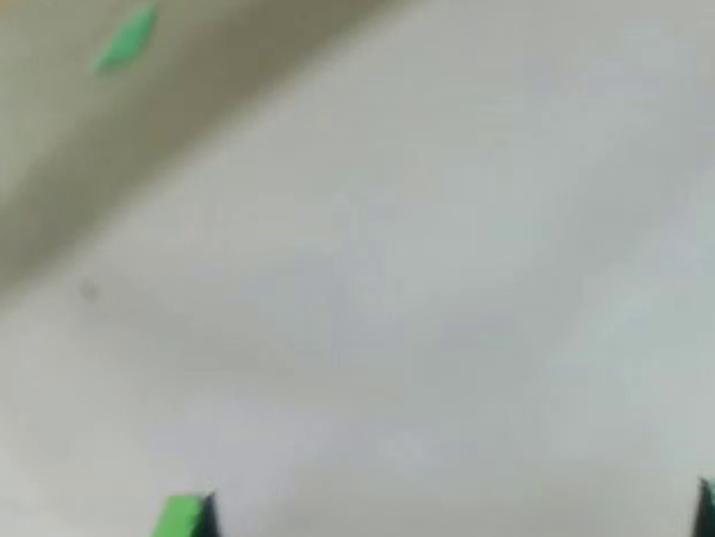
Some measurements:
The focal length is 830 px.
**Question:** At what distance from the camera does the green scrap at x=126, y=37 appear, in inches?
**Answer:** It's 12.6 in away.

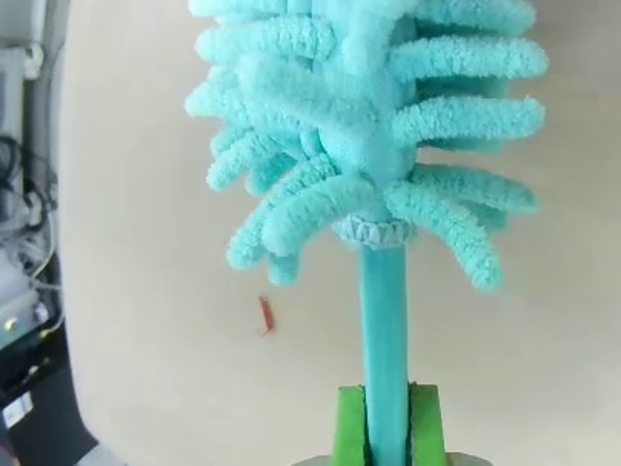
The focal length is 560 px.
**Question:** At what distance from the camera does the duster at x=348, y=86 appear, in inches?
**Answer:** It's 3.8 in away.

